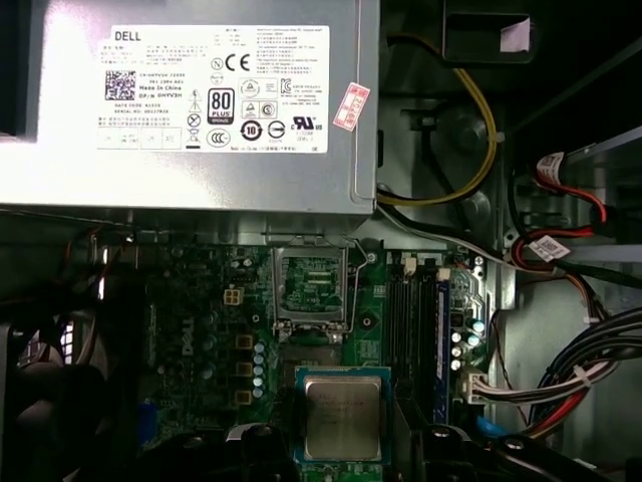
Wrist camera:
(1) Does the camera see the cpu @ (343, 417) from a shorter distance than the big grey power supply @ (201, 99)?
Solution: No
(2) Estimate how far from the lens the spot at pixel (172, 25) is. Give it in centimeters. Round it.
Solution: About 13 centimeters.
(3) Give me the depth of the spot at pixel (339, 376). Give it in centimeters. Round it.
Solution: It's about 15 centimeters away.
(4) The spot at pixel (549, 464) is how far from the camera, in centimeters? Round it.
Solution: It's about 9 centimeters away.
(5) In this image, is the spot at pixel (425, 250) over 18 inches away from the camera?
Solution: No
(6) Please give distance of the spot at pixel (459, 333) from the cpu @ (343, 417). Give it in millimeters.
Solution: Approximately 135 millimeters.
